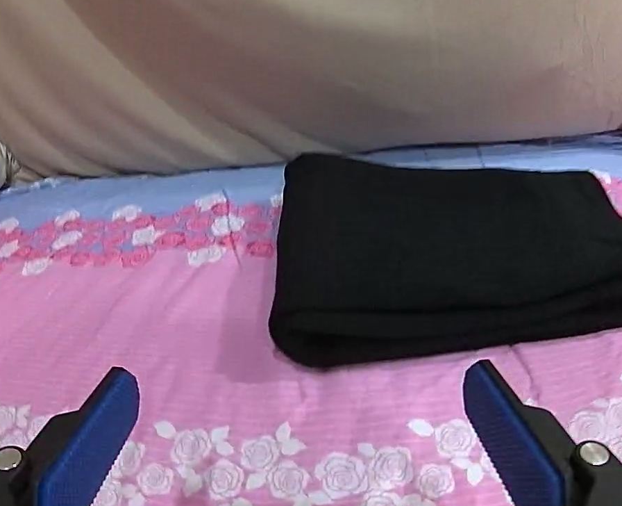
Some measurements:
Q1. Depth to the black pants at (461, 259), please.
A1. 30 cm

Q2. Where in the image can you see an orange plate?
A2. I can't tell, because I don't see any orange plate.

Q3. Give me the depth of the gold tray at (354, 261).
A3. I'd need a view that shows the gold tray, and this one doesn't.

